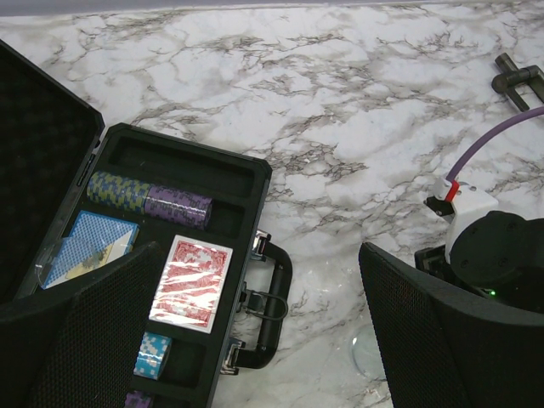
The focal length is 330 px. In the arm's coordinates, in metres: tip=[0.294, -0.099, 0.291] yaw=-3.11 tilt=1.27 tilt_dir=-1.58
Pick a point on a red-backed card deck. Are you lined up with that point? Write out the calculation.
Red-backed card deck: at (188, 293)
Where the gripper would land if it went straight down: (243, 306)
Error right in the picture ≈ -0.059 m
Error up in the picture ≈ 0.012 m
Picture right, in the arm's axes = (cos(yaw), sin(yaw)) = (cos(-3.11), sin(-3.11)) = (-1.000, -0.032)
Picture up, in the arm's axes = (-sin(yaw), cos(yaw)) = (0.032, -1.000)
Move = error right × picture right + error up × picture up = -0.059 × (-1.000, -0.032) + 0.012 × (0.032, -1.000) = (0.059, -0.010) m
New position = tip + move = (0.294, -0.099) + (0.059, -0.010) = (0.353, -0.109) m
Distance to move = √(0.059² + (-0.010)²) = 0.060 m
Lined up (within 0.02 m)? 0.060 ≥ 0.02, so no
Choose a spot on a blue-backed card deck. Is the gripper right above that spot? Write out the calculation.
Blue-backed card deck: at (100, 238)
Where the gripper would land if it went straight down: (243, 306)
Error right in the picture ≈ -0.154 m
Error up in the picture ≈ 0.067 m
Picture right, in the arm's axes = (cos(yaw), sin(yaw)) = (cos(-3.11), sin(-3.11)) = (-1.000, -0.032)
Picture up, in the arm's axes = (-sin(yaw), cos(yaw)) = (0.032, -1.000)
Move = error right × picture right + error up × picture up = -0.154 × (-1.000, -0.032) + 0.067 × (0.032, -1.000) = (0.156, -0.062) m
New position = tip + move = (0.294, -0.099) + (0.156, -0.062) = (0.450, -0.161) m
Distance to move = √(0.156² + (-0.062)²) = 0.168 m
Lined up (within 0.02 m)? 0.168 ≥ 0.02, so no
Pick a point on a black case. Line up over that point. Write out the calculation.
Black case: at (53, 149)
Where the gripper would land if it went straight down: (243, 306)
Error right in the picture ≈ -0.222 m
Error up in the picture ≈ 0.168 m
Picture right, in the arm's axes = (cos(yaw), sin(yaw)) = (cos(-3.11), sin(-3.11)) = (-1.000, -0.032)
Picture up, in the arm's axes = (-sin(yaw), cos(yaw)) = (0.032, -1.000)
Move = error right × picture right + error up × picture up = -0.222 × (-1.000, -0.032) + 0.168 × (0.032, -1.000) = (0.227, -0.161) m
New position = tip + move = (0.294, -0.099) + (0.227, -0.161) = (0.521, -0.260) m
Distance to move = √(0.227² + (-0.161)²) = 0.278 m
Lined up to begin with (within 0.02 m)? 0.278 ≥ 0.02, so no
